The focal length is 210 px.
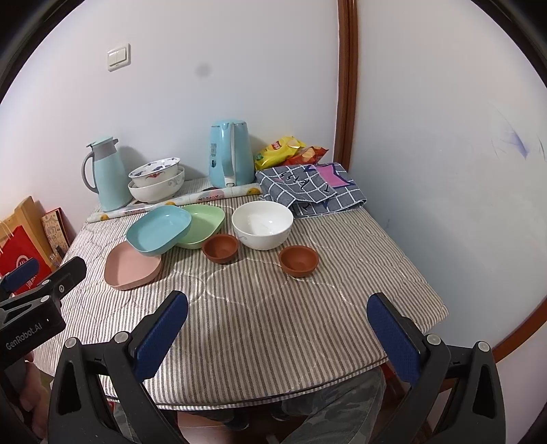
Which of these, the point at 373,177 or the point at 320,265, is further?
the point at 373,177

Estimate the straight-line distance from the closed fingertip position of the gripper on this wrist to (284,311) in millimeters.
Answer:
208

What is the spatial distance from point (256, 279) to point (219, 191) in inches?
12.37

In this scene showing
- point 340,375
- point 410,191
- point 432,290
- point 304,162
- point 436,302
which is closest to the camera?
point 340,375

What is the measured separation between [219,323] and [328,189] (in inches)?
17.21

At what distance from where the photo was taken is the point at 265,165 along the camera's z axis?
0.651 m

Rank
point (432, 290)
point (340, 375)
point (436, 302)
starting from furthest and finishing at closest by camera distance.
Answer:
1. point (432, 290)
2. point (436, 302)
3. point (340, 375)

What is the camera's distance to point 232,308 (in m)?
0.318

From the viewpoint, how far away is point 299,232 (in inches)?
18.72

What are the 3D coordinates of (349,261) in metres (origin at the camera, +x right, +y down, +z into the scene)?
(0.145, 0.057, 0.405)

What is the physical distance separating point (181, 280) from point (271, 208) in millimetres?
242

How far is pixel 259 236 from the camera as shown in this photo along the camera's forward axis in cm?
37.1

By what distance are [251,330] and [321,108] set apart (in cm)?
76.3

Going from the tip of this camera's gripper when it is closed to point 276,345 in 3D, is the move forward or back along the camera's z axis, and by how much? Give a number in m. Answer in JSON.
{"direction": "forward", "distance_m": 0.143}

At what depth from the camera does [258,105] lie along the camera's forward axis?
24.80 inches

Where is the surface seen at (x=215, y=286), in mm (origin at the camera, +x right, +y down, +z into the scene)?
(-110, 94, 352)

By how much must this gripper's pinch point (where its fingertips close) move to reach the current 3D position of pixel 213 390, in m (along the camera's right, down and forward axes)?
(-0.086, 0.174, 0.082)

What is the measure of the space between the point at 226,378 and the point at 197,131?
70.7 cm

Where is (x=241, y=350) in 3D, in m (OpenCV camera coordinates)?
(-0.052, 0.169, 0.263)

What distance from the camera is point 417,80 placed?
0.339m

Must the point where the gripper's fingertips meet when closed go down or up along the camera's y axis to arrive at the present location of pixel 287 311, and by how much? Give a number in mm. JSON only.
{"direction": "down", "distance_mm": 89}

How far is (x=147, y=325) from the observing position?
72 millimetres

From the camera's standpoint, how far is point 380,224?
664mm

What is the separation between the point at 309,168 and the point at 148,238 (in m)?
0.464

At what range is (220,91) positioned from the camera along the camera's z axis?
566 mm

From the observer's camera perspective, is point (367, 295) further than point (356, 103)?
No

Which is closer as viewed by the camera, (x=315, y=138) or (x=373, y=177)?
(x=373, y=177)
